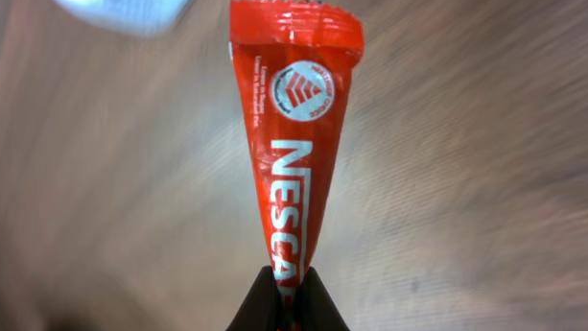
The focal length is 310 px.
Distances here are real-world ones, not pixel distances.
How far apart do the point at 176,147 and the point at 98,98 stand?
0.10 meters

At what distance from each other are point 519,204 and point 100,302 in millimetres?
429

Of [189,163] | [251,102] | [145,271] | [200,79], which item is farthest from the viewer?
[145,271]

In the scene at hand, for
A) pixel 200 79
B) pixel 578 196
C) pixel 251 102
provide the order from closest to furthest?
1. pixel 251 102
2. pixel 578 196
3. pixel 200 79

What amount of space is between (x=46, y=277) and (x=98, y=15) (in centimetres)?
39.2

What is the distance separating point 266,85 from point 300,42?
0.035 feet

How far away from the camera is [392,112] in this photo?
0.497 ft

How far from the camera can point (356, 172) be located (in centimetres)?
16.8

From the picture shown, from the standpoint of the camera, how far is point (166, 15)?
203mm

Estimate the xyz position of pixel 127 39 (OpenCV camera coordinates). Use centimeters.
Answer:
(-12.5, -9.4, 23.0)

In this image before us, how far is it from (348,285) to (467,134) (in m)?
0.11

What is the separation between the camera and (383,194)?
0.16m

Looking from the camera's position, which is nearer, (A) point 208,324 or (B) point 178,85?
(B) point 178,85

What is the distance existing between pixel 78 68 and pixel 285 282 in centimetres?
29.3

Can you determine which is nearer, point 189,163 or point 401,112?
point 401,112

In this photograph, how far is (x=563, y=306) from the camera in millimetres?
137

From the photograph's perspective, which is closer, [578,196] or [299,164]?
[299,164]

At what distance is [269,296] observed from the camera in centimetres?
7.1

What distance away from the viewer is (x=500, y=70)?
5.00 inches

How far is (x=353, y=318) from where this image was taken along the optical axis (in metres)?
0.19

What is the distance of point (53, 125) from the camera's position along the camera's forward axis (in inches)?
12.43

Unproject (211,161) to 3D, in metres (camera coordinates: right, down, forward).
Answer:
(-0.058, -0.003, 0.218)

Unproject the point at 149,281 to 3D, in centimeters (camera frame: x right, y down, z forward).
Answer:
(-14.1, 11.3, 29.8)
